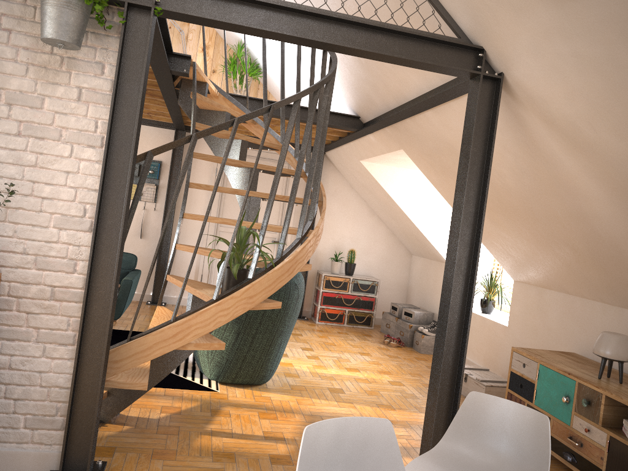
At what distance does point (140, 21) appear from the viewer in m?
2.72

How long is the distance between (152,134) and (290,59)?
2.51 m

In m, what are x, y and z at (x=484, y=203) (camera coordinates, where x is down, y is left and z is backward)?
(-0.05, -0.96, -3.05)

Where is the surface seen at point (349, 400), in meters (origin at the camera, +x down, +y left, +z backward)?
(1.53, -0.29, -4.42)

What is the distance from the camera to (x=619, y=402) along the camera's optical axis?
10.9 ft

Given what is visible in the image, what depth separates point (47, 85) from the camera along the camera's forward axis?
2674 millimetres

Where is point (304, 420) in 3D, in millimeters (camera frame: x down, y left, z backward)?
(1473, 67, -3848)

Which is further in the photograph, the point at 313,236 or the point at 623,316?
the point at 623,316

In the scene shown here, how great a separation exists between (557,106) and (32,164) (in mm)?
2712

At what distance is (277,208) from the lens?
767 centimetres

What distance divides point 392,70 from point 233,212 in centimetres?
399

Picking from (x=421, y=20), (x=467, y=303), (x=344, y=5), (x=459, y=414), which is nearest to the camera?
(x=459, y=414)

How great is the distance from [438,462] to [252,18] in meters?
2.23

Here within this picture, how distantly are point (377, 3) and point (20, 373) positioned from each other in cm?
299

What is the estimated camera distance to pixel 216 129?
3040 millimetres

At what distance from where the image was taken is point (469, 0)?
2828 mm

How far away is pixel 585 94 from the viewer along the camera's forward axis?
2.66 m

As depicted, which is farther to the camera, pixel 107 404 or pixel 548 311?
pixel 548 311

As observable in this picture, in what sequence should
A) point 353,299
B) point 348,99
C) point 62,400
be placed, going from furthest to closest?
point 353,299
point 348,99
point 62,400

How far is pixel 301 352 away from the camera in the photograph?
18.8 feet

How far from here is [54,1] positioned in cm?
242

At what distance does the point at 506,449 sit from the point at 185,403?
255 centimetres

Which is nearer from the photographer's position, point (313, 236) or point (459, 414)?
point (459, 414)
